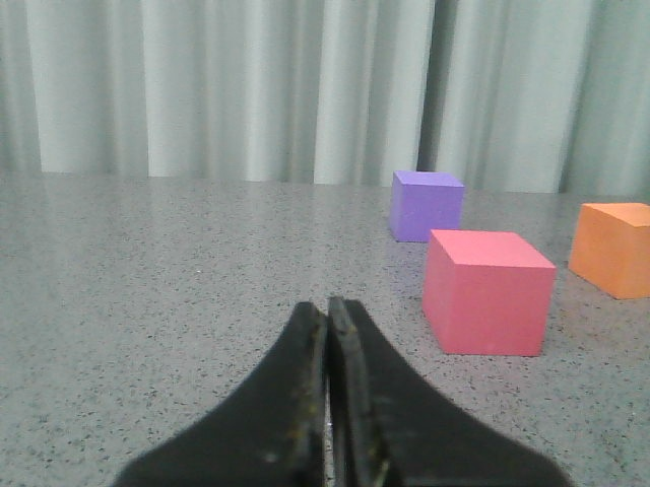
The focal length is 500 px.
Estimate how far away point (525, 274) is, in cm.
29.5
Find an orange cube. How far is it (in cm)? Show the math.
Location: (610, 254)
Edges: (609, 203), (609, 293)
Size in the image = 293 - 203 = 90 px
True size: about 7.4 cm
Depth = focal length * true size / size in the image = 500 * 7.4 / 90 = 41.1 cm
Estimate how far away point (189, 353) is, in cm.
29.4
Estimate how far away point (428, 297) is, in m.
0.349
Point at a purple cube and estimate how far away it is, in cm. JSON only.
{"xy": [428, 198], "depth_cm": 47.8}
